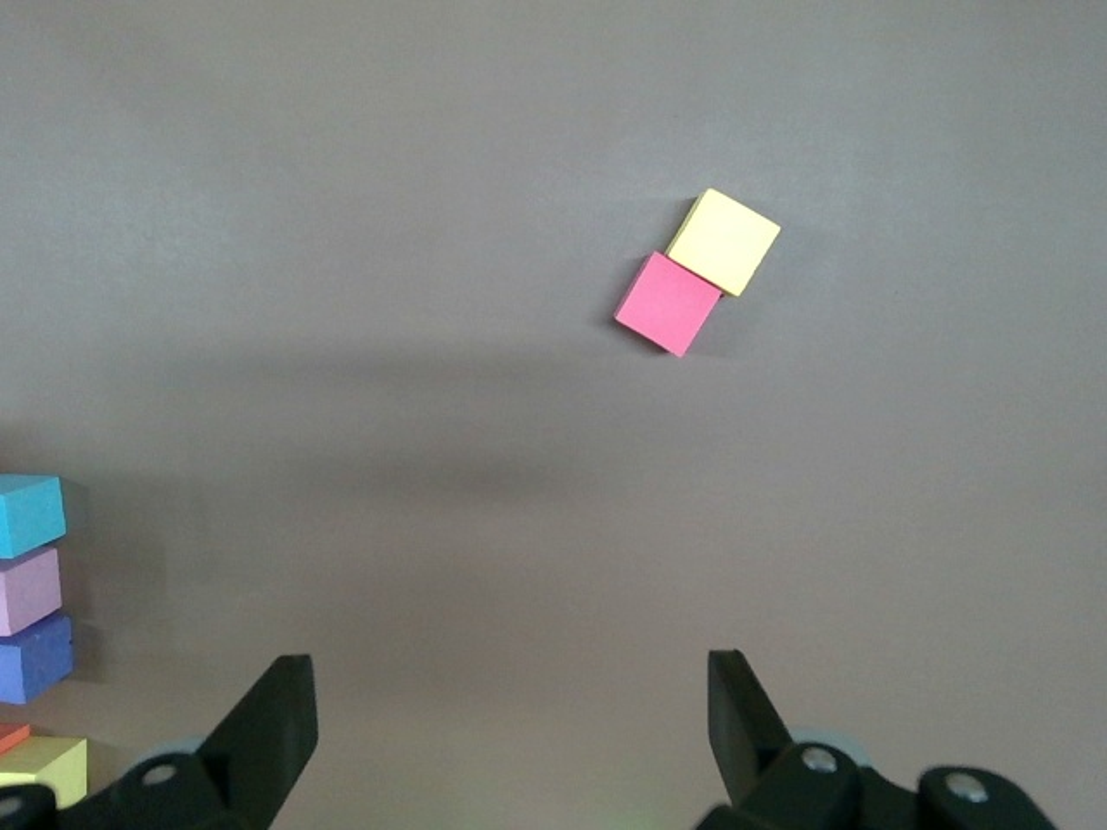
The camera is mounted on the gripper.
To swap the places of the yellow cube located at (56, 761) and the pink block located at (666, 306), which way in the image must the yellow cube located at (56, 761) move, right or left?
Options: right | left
right

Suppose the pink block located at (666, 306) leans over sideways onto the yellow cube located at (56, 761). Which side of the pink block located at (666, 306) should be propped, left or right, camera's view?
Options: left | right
left

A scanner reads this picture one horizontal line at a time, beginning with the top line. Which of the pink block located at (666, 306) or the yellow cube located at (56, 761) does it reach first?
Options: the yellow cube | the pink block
the pink block

